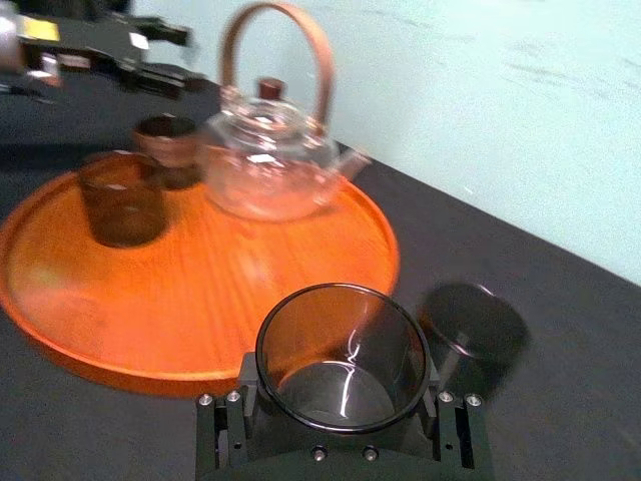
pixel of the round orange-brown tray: (201,291)
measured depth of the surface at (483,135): 45.8cm
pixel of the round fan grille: not visible
